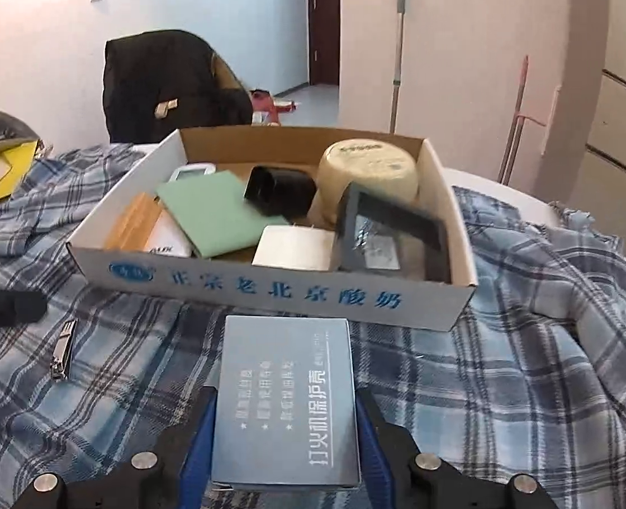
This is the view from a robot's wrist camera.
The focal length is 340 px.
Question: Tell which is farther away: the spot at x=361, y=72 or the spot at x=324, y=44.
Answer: spot at x=324, y=44

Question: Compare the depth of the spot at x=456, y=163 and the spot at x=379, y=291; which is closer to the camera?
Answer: spot at x=379, y=291

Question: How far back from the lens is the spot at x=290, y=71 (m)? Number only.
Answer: 3.52

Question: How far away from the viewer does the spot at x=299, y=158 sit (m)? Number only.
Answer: 0.32

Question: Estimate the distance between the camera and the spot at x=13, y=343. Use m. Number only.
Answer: 0.16

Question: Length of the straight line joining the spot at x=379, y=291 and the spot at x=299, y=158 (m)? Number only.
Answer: 0.19

